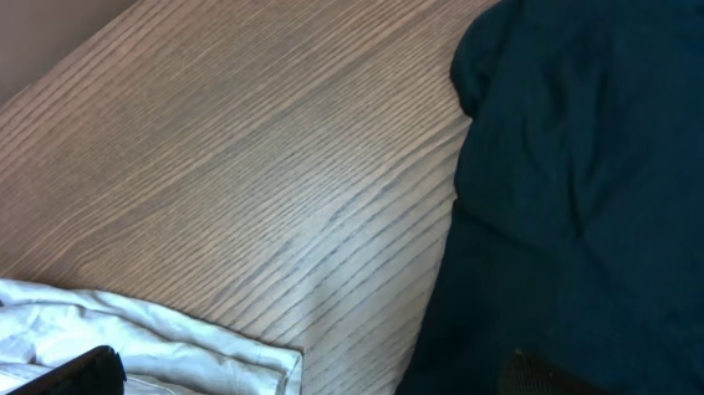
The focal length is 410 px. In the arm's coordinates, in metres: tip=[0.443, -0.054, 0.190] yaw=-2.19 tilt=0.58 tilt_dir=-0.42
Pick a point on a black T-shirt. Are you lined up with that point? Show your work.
Black T-shirt: at (576, 280)
Going straight down, the gripper lands at: (348, 308)
Error right in the picture ≈ 0.149 m
Error up in the picture ≈ 0.020 m
Picture right, in the arm's axes = (cos(yaw), sin(yaw)) = (cos(-2.19), sin(-2.19)) = (-0.580, -0.814)
Picture up, in the arm's axes = (-sin(yaw), cos(yaw)) = (0.814, -0.580)
Move = error right × picture right + error up × picture up = 0.149 × (-0.580, -0.814) + 0.020 × (0.814, -0.580) = (-0.070, -0.133) m
Target = tip + move = (0.443, -0.054) + (-0.070, -0.133) = (0.373, -0.187) m
Distance to move = √((-0.070)² + (-0.133)²) = 0.150 m
Lined up (within 0.02 m)? 0.150 ≥ 0.02, so no
